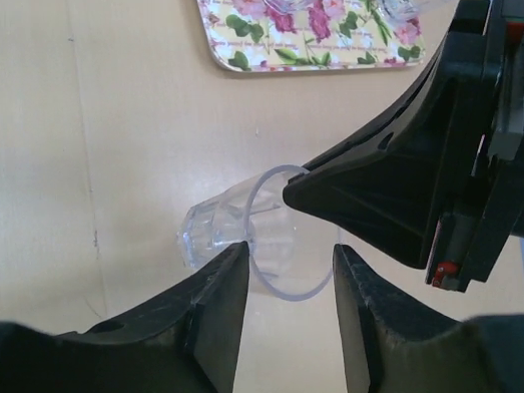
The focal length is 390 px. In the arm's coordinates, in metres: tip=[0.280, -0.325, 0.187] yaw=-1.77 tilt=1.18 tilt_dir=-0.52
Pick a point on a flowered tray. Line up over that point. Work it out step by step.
Flowered tray: pixel (342, 33)
Spot straight below the gripper: (154, 266)
Offset right in the image ≈ 0.175 m
Offset up in the image ≈ 0.251 m
Image right, in the arm's axes = (cos(yaw), sin(yaw)) = (cos(-1.77), sin(-1.77)) = (-0.198, -0.980)
Image up, in the arm's axes = (-sin(yaw), cos(yaw)) = (0.980, -0.198)
Move = offset right · image right + offset up · image up = 0.175 · (-0.198, -0.980) + 0.251 · (0.980, -0.198) = (0.211, -0.221) m
Goal = tip + move = (0.280, -0.325) + (0.211, -0.221) = (0.491, -0.546) m
Length of the move = √(0.211² + (-0.221)²) = 0.306 m
Lined up before moving (within 0.02 m)? 0.306 ≥ 0.02, so no
